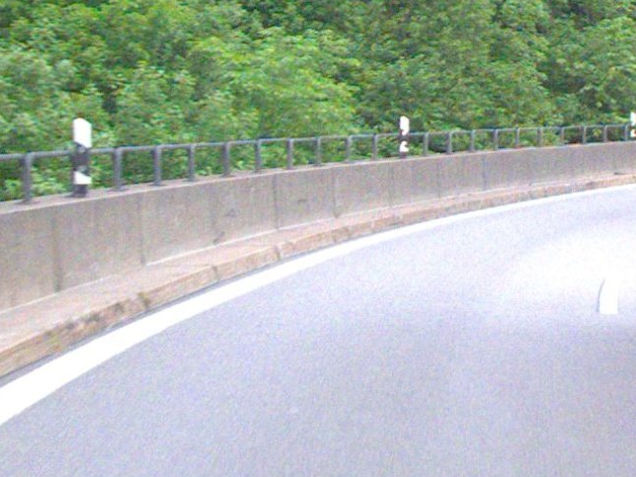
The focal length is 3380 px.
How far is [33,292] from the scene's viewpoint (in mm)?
24213

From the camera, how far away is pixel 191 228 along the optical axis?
108 ft

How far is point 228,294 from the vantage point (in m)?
29.4

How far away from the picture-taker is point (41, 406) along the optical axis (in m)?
17.8

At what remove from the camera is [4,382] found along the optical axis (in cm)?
1861

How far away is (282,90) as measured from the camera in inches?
3091

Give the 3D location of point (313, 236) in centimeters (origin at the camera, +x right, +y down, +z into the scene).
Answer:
(-5, -3, 3863)

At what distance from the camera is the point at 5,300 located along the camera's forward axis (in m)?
23.0

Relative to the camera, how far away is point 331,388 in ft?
63.4

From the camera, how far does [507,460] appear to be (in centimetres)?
1550
